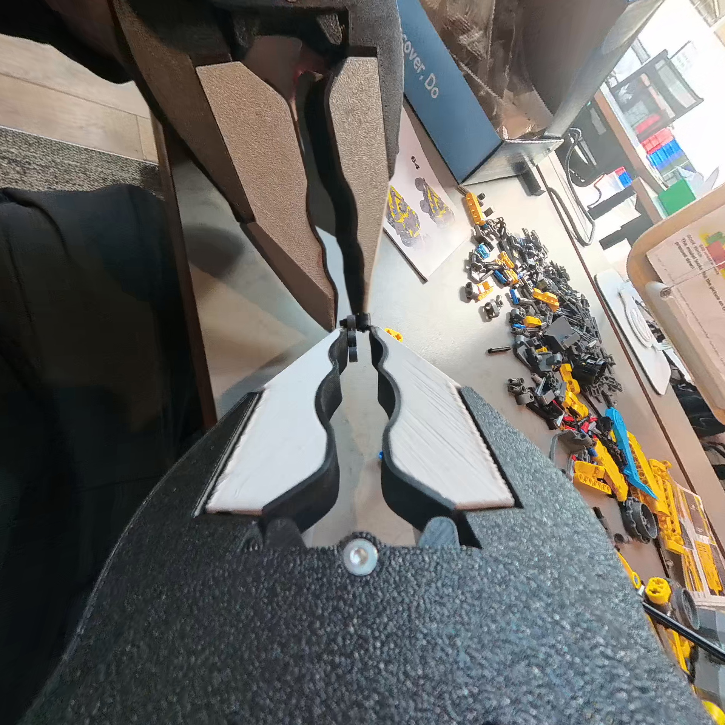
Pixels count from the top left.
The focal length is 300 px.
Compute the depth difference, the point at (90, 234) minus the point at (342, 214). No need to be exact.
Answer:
3 in
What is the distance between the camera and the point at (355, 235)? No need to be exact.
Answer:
5 in
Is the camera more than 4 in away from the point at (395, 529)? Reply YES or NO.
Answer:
YES
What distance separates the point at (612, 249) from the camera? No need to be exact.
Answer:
69 in
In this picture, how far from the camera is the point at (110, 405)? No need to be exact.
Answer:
7 in
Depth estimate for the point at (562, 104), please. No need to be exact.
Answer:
13 in
